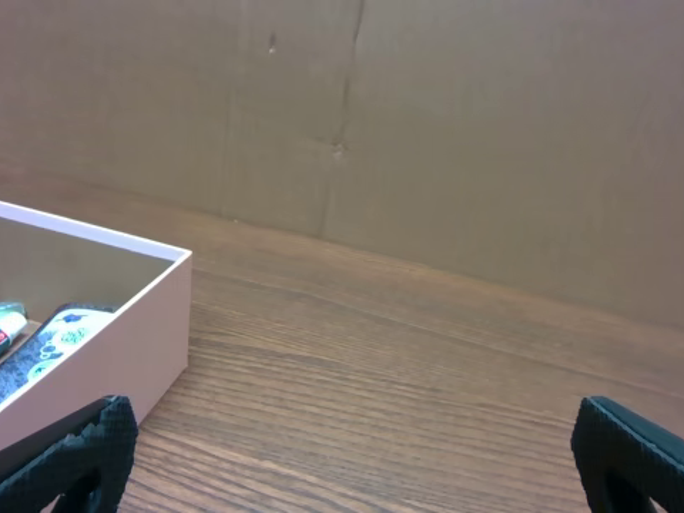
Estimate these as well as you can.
[request] Could you tell me how far apart the surface at column 378, row 297 and the plain brown wall located at column 537, row 128 really are, in meters?
[reply] 0.273 m
[request] Could you tell me how far apart the surface at column 663, row 247 and the surface at column 220, row 466 really are, in meters?
[reply] 0.570 m
[request] Could you tell me how far apart the surface at column 289, row 143 and the surface at column 592, row 289 really are, in meters?
[reply] 0.442 m
[request] Could you tell me how far apart the surface at column 619, row 109 and the surface at column 280, row 87 really are, in meters?
[reply] 0.397 m
